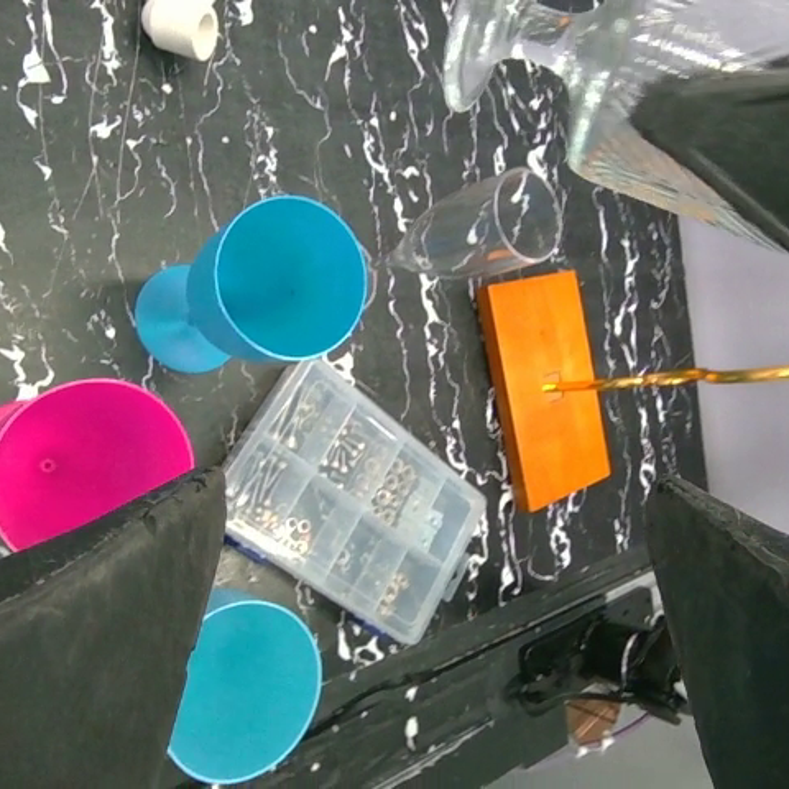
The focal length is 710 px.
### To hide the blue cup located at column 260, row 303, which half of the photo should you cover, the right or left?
left

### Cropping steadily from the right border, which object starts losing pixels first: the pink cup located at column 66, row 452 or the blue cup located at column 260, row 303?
the blue cup

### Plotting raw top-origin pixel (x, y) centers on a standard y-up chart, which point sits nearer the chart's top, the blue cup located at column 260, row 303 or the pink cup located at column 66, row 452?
the pink cup

